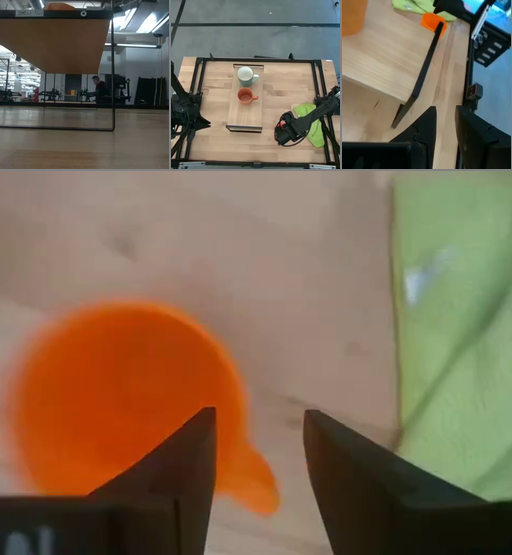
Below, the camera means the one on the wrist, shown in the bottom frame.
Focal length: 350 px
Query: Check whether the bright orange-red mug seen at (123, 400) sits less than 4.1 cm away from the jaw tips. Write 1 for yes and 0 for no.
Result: 0
